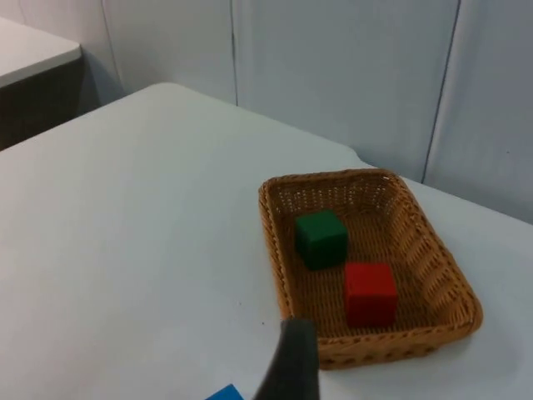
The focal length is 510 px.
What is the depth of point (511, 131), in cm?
68.2
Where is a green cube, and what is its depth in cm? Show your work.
Pixel: (321, 239)
Edges: (315, 212), (328, 267)
Size in pixels = sqrt((328 - 315)^2 + (267 - 212)^2) = 57 px
True size: about 6.8 cm
Depth = focal length * true size / size in pixels = 510 * 6.8 / 57 = 60.8 cm
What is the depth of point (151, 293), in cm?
61.4
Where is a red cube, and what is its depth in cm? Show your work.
Pixel: (371, 296)
Edges: (371, 263), (371, 326)
Size in pixels = 326 - 263 = 63 px
True size: about 6.6 cm
Depth = focal length * true size / size in pixels = 510 * 6.6 / 63 = 53.4 cm
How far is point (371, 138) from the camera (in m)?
0.834
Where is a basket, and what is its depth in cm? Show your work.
Pixel: (439, 312)
Edges: (275, 282), (443, 247)
Size in pixels = sqrt((443 - 275)^2 + (282 - 247)^2) = 172 px
True size: about 19.5 cm
Depth = focal length * true size / size in pixels = 510 * 19.5 / 172 = 57.8 cm
